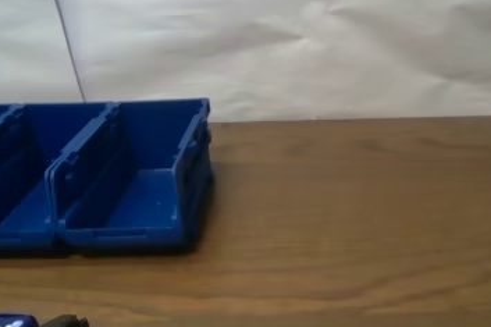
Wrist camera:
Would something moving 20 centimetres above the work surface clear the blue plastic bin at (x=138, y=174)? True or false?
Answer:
true
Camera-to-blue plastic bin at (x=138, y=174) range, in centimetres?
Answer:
49.1 centimetres
